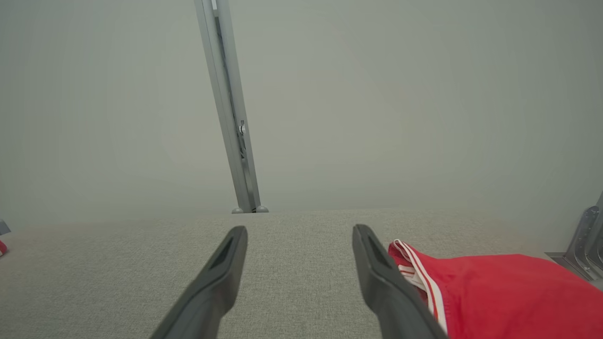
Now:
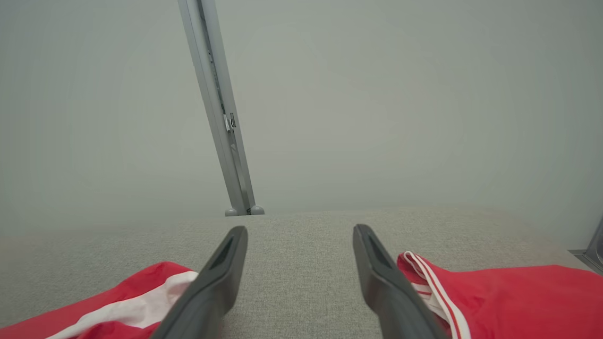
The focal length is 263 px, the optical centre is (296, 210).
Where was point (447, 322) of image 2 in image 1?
[425, 291]
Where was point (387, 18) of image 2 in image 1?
[385, 40]
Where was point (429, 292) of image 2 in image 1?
[413, 272]
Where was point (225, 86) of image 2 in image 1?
[237, 96]
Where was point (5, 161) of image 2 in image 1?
[24, 158]
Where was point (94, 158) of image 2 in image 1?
[111, 157]
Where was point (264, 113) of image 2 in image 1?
[272, 121]
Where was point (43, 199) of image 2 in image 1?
[59, 195]
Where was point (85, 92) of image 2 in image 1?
[107, 96]
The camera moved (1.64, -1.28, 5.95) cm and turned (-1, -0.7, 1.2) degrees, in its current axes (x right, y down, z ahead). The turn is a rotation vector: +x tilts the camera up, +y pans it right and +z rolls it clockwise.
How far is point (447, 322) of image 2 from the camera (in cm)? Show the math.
In image 1: (425, 291)
Lens distortion: small
With the camera's turn undone = (425, 291) rotated by (1, 0.7, -1.2) degrees = (430, 284)
Parallax in y = 284 - 322 = -38 px
Pixels from centre = 284 - 210 = 74 px
Depth = (focal length * move down - pixels from centre * move ahead) / parallax = (263 * (-1.28) - 74 * 5.95) / (-38) = (-336.64 - 440.3) / (-38) = -776.94 / (-38) = 20.4 cm
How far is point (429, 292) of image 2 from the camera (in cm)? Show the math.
In image 1: (413, 272)
Lens distortion: small
With the camera's turn undone = (413, 272) rotated by (1, 0.7, -1.2) degrees = (418, 265)
Parallax in y = 265 - 292 = -27 px
Pixels from centre = 265 - 210 = 55 px
Depth = (focal length * move down - pixels from centre * move ahead) / parallax = (263 * (-1.28) - 55 * 5.95) / (-27) = (-336.64 - 327.25) / (-27) = -663.89 / (-27) = 24.6 cm
